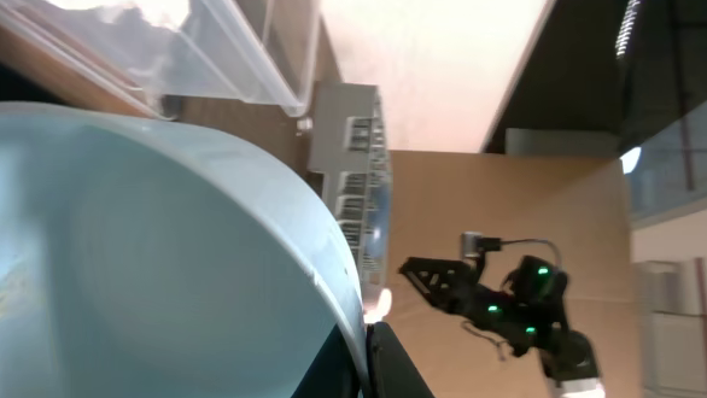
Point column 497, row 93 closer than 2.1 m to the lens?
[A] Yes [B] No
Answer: [A] Yes
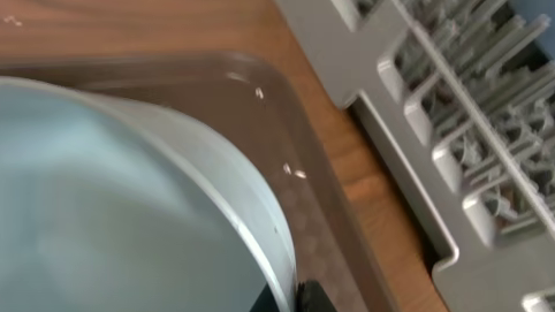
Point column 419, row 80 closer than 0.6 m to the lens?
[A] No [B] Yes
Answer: [B] Yes
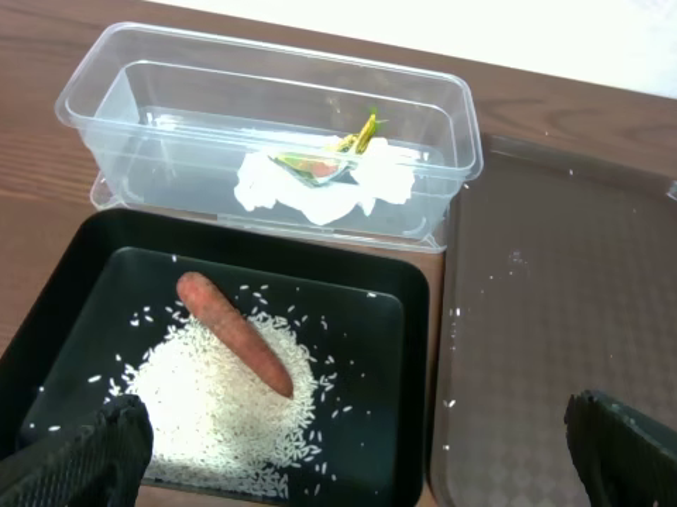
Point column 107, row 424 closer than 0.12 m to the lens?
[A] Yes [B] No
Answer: [A] Yes
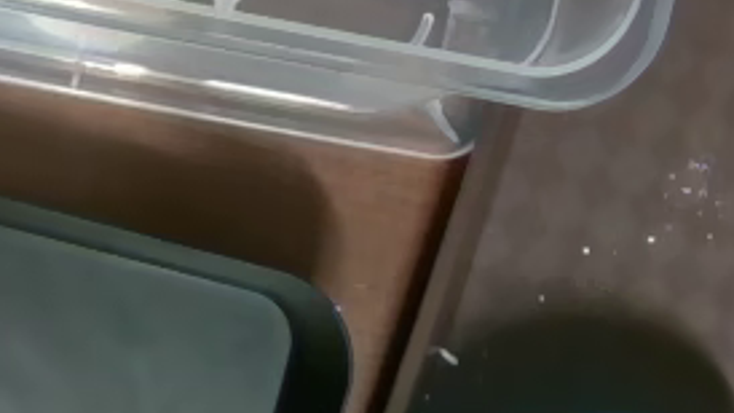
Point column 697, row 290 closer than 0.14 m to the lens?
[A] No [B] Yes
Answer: [A] No
